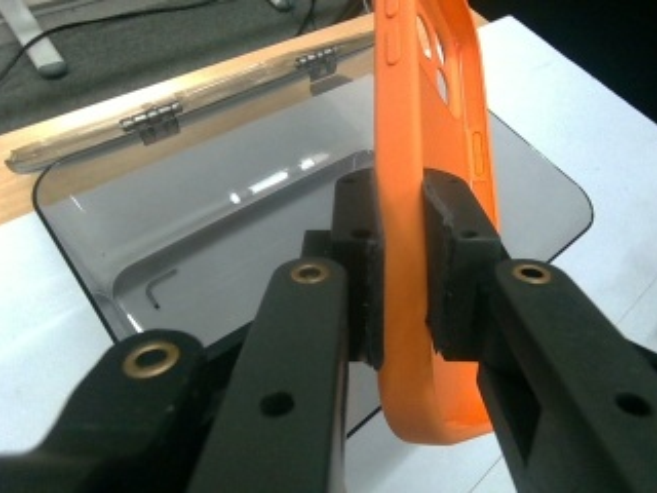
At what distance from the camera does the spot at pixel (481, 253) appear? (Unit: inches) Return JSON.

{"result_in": 3.3}

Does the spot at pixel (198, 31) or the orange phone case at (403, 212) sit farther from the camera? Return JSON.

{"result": "spot at pixel (198, 31)"}

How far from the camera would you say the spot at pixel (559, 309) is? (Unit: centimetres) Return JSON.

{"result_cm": 6.8}

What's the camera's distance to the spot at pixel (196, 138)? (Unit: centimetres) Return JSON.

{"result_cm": 35.3}

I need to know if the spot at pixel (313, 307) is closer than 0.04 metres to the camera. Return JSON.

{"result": false}

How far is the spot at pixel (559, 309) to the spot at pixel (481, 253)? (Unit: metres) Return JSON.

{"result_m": 0.019}

